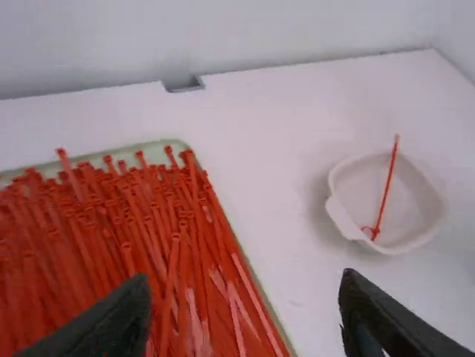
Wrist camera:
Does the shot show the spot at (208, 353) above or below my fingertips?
Below.
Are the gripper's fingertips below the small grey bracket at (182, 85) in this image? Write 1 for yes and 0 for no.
1.
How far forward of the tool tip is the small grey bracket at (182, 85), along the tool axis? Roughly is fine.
About 43cm.
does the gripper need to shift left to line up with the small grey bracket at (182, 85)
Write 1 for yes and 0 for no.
1
